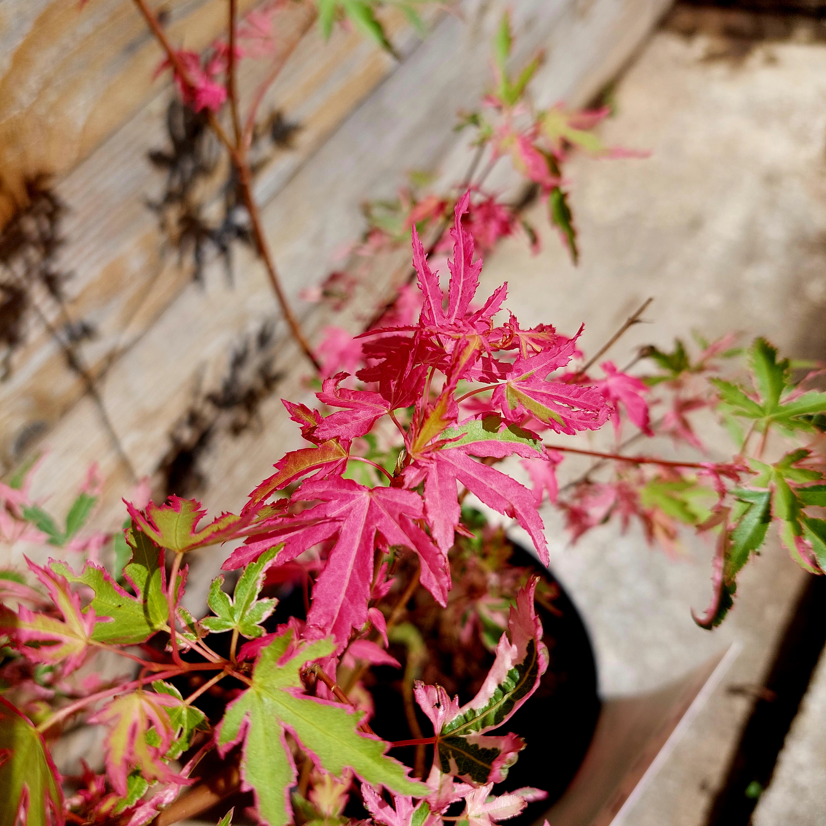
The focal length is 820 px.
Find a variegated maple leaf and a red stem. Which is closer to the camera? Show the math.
Variegated maple leaf: at (490, 703), depth ≈ 19.5 cm
Red stem: at (626, 458), depth ≈ 23.0 cm
Compare the depths: 19.5 < 23.0
Closer: variegated maple leaf
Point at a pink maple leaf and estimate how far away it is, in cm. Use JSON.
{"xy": [351, 547], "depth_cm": 17.4}
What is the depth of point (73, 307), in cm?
30.9
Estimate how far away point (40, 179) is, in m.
0.274
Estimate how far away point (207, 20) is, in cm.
29.9
